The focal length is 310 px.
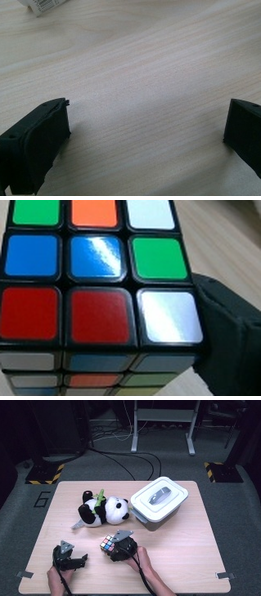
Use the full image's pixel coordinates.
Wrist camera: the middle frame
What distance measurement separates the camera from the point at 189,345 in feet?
0.262

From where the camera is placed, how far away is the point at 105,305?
7.9cm

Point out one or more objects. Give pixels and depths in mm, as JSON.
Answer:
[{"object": "cube", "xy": [93, 254], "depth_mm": 86}]

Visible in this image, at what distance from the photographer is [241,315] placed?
0.248 ft

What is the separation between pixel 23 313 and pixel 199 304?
0.045m

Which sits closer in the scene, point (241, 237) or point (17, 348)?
point (17, 348)

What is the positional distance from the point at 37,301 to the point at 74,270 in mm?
13

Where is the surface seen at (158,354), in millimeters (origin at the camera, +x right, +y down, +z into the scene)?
(6, 13, 78)

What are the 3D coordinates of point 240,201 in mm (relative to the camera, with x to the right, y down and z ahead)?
(73, -66, 224)

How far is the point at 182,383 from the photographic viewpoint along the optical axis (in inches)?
6.15

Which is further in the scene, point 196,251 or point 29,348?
point 196,251

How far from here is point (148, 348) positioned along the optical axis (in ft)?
0.253

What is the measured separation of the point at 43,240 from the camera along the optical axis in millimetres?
85

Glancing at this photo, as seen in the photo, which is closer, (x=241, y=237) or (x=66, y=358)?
(x=66, y=358)

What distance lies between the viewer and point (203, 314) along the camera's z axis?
85 mm

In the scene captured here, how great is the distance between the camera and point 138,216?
9.5 centimetres

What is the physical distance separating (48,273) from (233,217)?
168 millimetres
